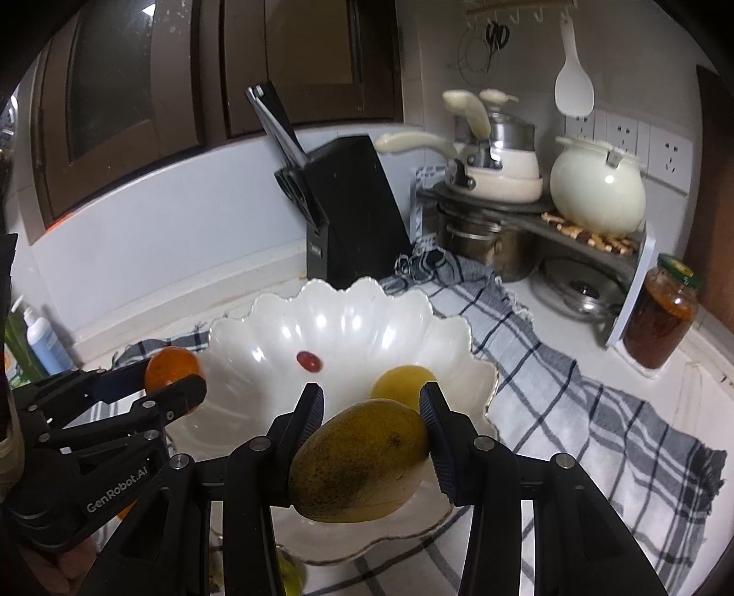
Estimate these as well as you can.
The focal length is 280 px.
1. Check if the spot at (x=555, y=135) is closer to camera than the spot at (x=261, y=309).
no
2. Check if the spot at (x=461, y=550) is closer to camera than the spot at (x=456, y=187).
yes
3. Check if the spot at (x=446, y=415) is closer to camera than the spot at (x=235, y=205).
yes
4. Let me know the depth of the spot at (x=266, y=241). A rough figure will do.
18in
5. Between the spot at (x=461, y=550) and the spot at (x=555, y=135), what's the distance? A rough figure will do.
25in
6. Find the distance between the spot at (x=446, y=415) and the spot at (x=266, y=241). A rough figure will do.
17in
